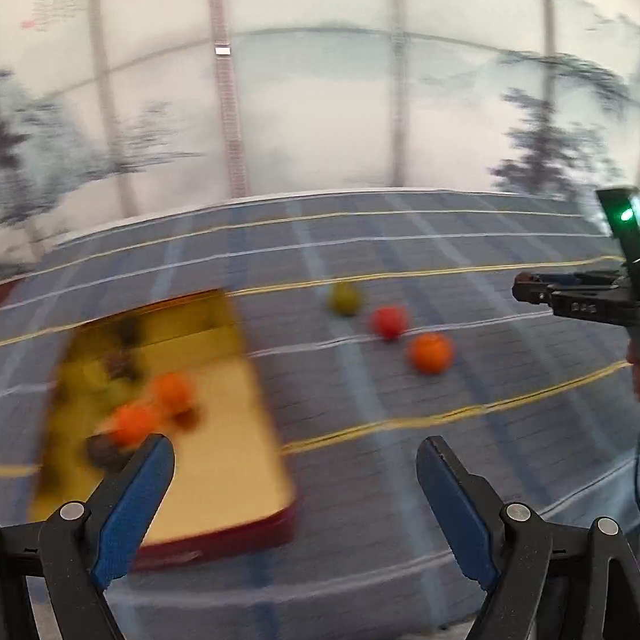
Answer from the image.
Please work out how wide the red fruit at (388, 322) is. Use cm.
3.8 cm.
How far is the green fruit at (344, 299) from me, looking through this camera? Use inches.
14.2 in.
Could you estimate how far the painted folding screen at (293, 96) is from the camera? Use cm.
82.4 cm.
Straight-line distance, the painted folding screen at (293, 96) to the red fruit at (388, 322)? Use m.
0.841 m.
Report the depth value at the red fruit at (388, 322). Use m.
0.330 m.
